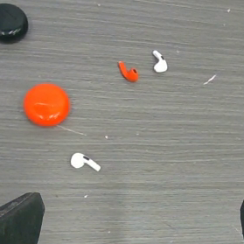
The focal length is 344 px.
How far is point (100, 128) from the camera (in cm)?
39.4
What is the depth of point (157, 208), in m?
0.378
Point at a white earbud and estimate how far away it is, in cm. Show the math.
Location: (84, 162)
Endpoints: (71, 159), (96, 162)
Size in the image = √((96 − 71)² + (162 − 159)²) = 25 px
Physical size ≈ 2.7 cm
Depth = focal length × physical size ÷ size in the image = 344 × 2.7 ÷ 25 = 37.2 cm
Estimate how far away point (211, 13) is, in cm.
47.7
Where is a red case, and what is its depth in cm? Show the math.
Location: (46, 104)
Endpoints: (24, 104), (70, 104)
Size in the image = 70 − 24 = 46 px
Physical size ≈ 4.9 cm
Depth = focal length × physical size ÷ size in the image = 344 × 4.9 ÷ 46 = 36.6 cm
